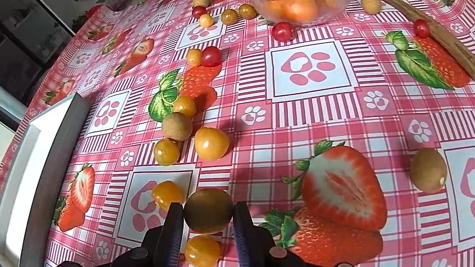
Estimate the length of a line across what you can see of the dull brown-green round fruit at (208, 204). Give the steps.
Actual span ≈ 2.5 cm
Endpoints: (208, 188), (208, 234)
Apparent span = 234 - 188 = 46 px
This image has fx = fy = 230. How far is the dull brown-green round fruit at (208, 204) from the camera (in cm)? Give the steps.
Distance from the camera = focal length * actual span / apparent span = 230 * 2.5 / 46 = 12.5 cm
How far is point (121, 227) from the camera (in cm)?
18.0
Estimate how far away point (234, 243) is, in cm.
13.4
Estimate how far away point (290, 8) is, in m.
0.172
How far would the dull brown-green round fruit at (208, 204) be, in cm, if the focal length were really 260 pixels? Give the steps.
Distance from the camera = focal length * actual span / apparent span = 260 * 2.5 / 46 = 14.1 cm
